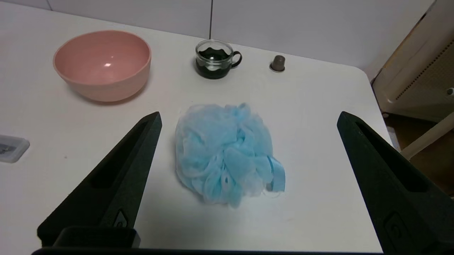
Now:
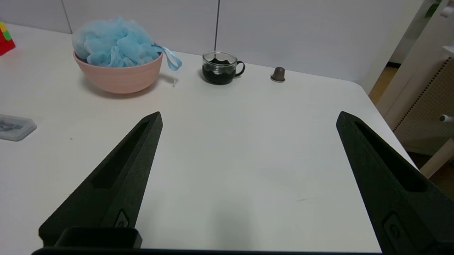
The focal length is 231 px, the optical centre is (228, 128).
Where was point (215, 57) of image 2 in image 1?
[209, 46]
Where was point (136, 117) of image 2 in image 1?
[128, 127]
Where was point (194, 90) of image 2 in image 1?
[188, 88]
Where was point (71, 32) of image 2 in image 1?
[51, 9]
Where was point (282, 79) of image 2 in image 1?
[282, 69]
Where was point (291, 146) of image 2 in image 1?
[284, 157]
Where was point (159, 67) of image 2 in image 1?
[148, 70]
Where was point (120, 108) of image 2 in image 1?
[112, 116]
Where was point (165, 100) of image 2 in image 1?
[159, 100]
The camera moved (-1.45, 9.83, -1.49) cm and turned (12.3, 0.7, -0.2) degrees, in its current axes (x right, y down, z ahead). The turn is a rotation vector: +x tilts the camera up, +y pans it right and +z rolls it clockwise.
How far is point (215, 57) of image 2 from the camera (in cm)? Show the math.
Same point in image 1: (209, 46)
Lens distortion: small
Corrected for the turn = (209, 46) rotated by (-12.3, -0.7, 0.2) degrees = (207, 99)
Disparity in y = 99 − 57 = 42 px
Pixels from centre = 99 − 128 = -29 px
Depth = (focal length × move down − pixels from centre × move ahead) ÷ disparity = (231 × 9.83 − (-29) × (-1.49)) ÷ 42 = (2270.73 − 43.21) ÷ 42 = 2227.52 ÷ 42 = 53.0 cm
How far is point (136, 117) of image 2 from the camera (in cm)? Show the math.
Same point in image 1: (128, 127)
Lens distortion: small
Corrected for the turn = (128, 127) rotated by (-12.3, -0.7, 0.2) degrees = (122, 177)
Disparity in y = 177 − 117 = 60 px
Pixels from centre = 177 − 128 = 49 px
Depth = (focal length × move down − pixels from centre × move ahead) ÷ disparity = (231 × 9.83 − 49 × (-1.49)) ÷ 60 = (2270.73 − (-73.01)) ÷ 60 = 2343.74 ÷ 60 = 39.1 cm
